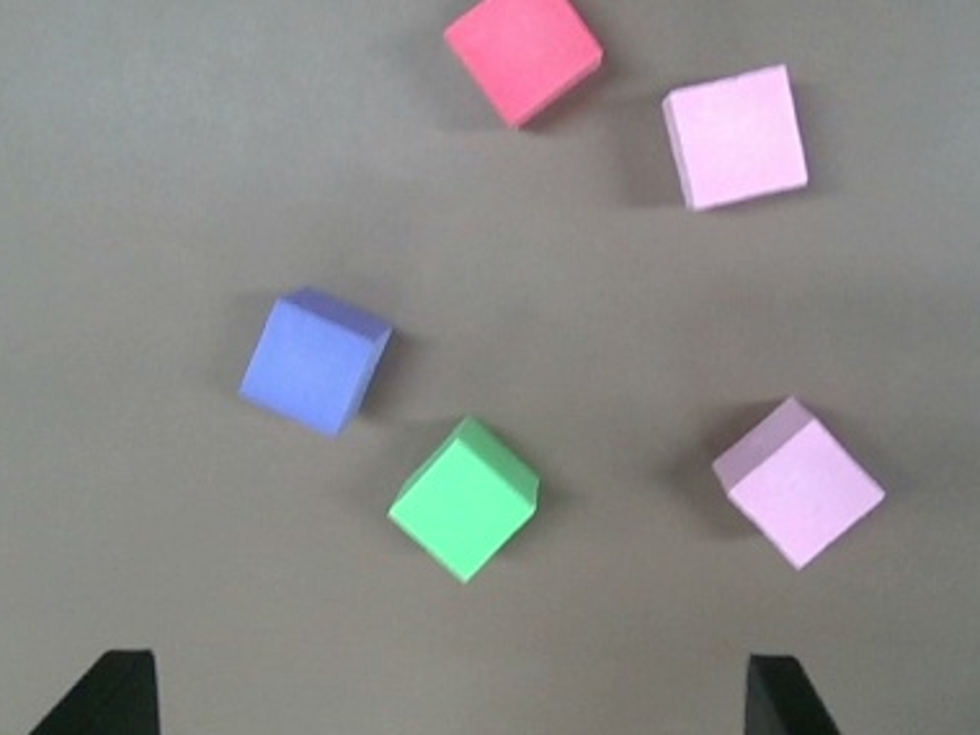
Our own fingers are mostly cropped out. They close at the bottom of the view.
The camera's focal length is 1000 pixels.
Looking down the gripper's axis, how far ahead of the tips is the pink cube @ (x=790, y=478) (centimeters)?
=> Approximately 38.2 centimeters.
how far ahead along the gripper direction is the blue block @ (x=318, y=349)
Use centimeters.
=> Approximately 39.2 centimeters.
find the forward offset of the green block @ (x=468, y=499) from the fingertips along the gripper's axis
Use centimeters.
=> Still 39.3 centimeters.
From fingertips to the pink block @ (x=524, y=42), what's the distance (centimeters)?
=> About 41.8 centimeters.
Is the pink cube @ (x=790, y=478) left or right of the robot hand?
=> Right, as far as I can tell.
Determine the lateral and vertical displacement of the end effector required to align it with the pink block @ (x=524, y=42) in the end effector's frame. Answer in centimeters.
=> The gripper should go 1.5 centimeters right and 18.3 centimeters up.
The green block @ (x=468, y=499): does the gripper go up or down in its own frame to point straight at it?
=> The gripper should go down.
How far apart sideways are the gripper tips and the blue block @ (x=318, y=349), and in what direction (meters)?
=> I'd say 0.098 meters left.
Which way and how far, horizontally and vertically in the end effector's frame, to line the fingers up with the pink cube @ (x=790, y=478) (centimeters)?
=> The sideways and vertical offset from the gripper's axis to the pink cube @ (x=790, y=478) is 16.2 centimeters right and 5.0 centimeters down.
